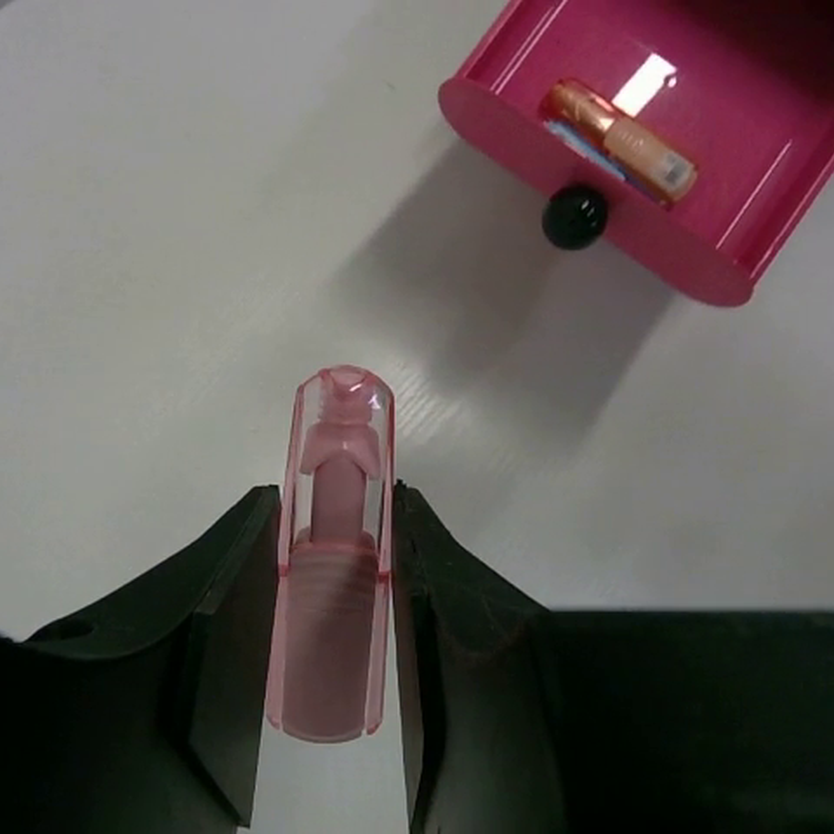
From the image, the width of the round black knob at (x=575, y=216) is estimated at 29 mm.
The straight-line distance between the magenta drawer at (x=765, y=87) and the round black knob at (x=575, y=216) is 137 mm.
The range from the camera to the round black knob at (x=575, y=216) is 316 mm.
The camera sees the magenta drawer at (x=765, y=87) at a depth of 349 mm.
